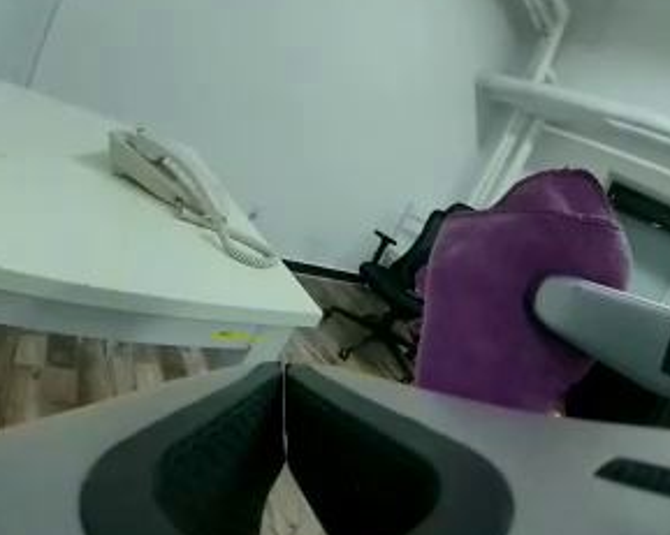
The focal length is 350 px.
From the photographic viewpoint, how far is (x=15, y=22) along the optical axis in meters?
0.567

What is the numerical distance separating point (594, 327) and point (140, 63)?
170.2cm

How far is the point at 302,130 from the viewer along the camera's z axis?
1.924 m

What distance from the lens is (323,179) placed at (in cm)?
221.3

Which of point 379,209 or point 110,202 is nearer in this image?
point 110,202

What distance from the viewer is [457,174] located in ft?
9.605

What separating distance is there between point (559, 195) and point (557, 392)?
0.094m

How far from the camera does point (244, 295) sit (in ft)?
1.378

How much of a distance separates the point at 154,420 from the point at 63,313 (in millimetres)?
301

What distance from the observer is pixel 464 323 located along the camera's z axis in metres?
0.166

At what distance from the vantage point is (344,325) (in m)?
2.340

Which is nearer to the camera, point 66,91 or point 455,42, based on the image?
point 66,91

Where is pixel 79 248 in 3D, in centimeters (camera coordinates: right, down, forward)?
(-26.9, -1.0, 31.5)

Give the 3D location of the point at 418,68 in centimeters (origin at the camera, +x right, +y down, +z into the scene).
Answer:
(60.3, -132.4, 211.5)

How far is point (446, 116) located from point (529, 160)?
77.1 centimetres

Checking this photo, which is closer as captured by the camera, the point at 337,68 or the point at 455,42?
the point at 337,68

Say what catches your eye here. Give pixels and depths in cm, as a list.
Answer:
- telephone (175,184): 52.2 cm
- cloth (518,290): 15.8 cm

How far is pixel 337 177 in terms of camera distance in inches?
89.13
